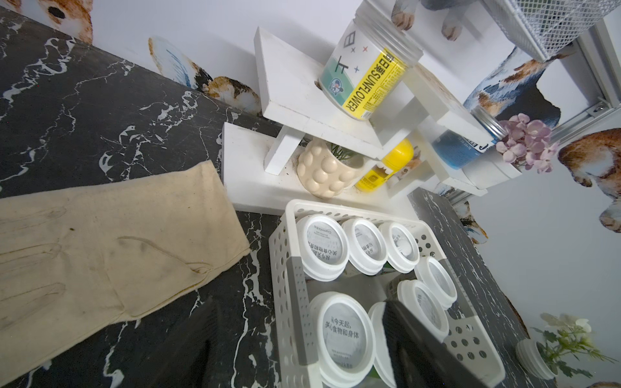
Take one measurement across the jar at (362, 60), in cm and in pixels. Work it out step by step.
True size ≈ 7.6 cm
Endpoints: (339, 41), (393, 87)
Size in pixels = √((393 − 339)² + (87 − 41)²) = 71 px
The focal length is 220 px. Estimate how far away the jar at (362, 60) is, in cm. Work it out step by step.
Distance = focal length × true size ÷ size in pixels = 220 × 7.6 ÷ 71 = 23.5 cm
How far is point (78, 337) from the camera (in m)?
0.154
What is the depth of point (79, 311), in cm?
16.1
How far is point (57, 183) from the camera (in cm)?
20.8
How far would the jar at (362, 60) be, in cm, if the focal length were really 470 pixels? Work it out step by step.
Distance = focal length × true size ÷ size in pixels = 470 × 7.6 ÷ 71 = 50.3 cm
